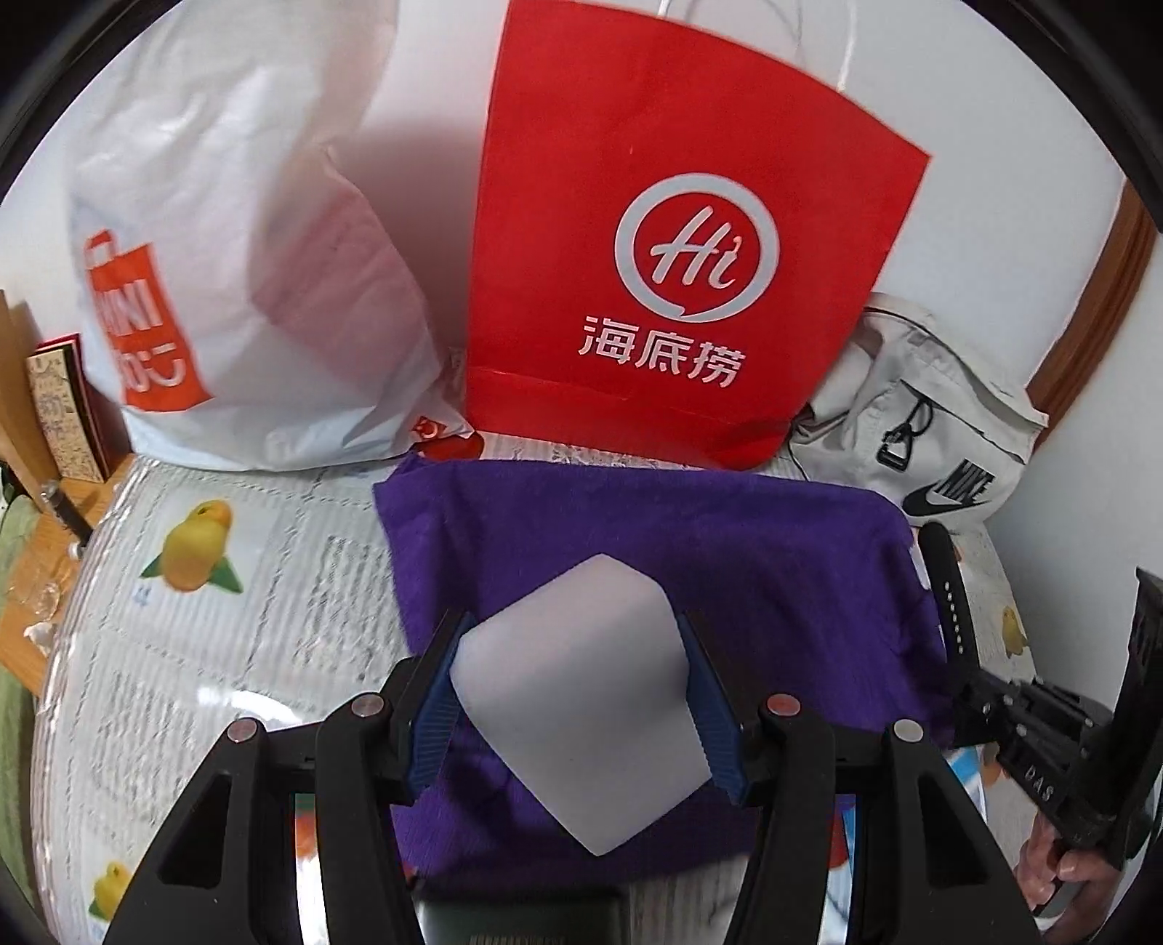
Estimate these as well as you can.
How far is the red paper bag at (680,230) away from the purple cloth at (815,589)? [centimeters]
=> From the red paper bag at (680,230) to the purple cloth at (815,589) it is 23.9 cm.
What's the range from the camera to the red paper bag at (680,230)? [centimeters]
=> The camera depth at the red paper bag at (680,230) is 18.5 cm.
